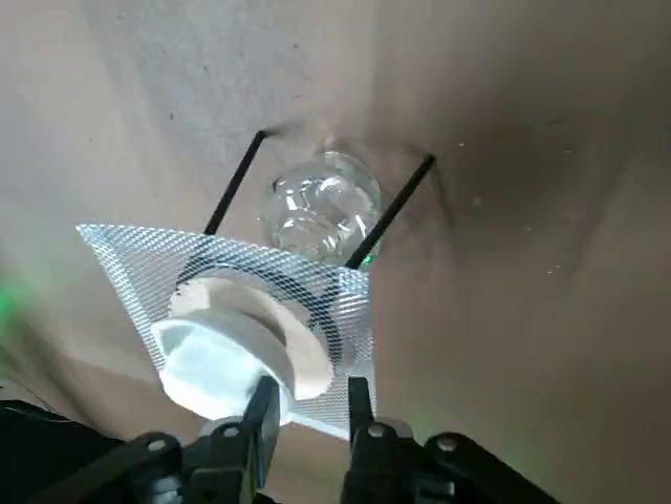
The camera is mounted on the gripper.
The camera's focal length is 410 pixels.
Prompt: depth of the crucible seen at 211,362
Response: 5.9 inches

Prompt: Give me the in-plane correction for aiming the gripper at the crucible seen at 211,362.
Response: 1.5 inches to the left, then 0.6 inches up

